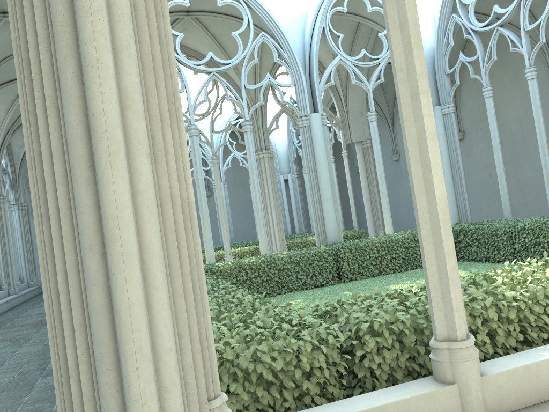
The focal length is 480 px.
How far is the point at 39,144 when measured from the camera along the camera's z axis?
6.81 feet

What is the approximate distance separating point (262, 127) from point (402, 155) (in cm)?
903

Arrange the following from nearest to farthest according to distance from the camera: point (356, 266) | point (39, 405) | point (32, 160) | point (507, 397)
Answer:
point (32, 160) → point (507, 397) → point (39, 405) → point (356, 266)

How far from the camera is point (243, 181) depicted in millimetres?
28869

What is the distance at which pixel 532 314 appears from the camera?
3.22 meters

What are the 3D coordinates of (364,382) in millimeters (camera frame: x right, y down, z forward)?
(553, 1089, 2930)

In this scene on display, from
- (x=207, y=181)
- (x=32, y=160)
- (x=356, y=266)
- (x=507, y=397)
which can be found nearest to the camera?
(x=32, y=160)

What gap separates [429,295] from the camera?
2.63 metres

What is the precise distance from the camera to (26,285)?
20328 millimetres

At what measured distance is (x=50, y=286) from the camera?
80.5 inches

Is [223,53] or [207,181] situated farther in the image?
[207,181]

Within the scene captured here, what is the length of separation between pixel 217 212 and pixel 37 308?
34.3 feet

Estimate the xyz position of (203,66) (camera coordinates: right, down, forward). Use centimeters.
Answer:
(-234, -464, 1581)

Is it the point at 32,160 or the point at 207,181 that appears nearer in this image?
the point at 32,160

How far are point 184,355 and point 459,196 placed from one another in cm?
1169

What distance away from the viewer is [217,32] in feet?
46.8

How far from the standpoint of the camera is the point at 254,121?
16.0 m

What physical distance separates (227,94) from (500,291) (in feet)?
29.1

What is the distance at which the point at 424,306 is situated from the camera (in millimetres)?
3117

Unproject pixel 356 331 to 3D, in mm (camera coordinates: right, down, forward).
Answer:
(534, 815, 3084)

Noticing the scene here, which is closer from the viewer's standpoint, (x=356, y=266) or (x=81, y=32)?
(x=81, y=32)

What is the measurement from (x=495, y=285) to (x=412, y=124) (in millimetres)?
1625

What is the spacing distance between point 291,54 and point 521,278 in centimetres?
909
